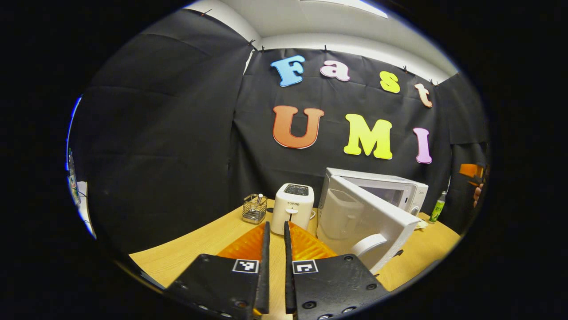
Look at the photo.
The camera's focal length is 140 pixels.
- Work out which of point (349, 131) and point (299, 201) is closer to the camera. Reply in plain English.
- Point (299, 201) sits closer.
- Please estimate how far point (203, 193) lies from point (349, 131). A rough figure will do. Reply in plain English.
- Around 92 cm, point to point.
- Taking depth into account, what's the distance between point (376, 137) and point (299, 201)? A rough figure will do. Reply in plain English.
- 71 cm
- From this vantage point, how far off is point (350, 84)? A rough figure will do. Reply in plain English.
- I'd estimate 74 cm.
- camera to point (376, 137) distance pls
A rough figure will do. Reply in plain English.
- 73 cm.
- Which is the more distant of point (203, 193) and point (245, 189)? Reply in plain English.
- Point (245, 189) is the farther one.
- Please report the distance between the lens and point (223, 76). A rough figure will do. Reply in plain English.
- Maybe 65 cm.
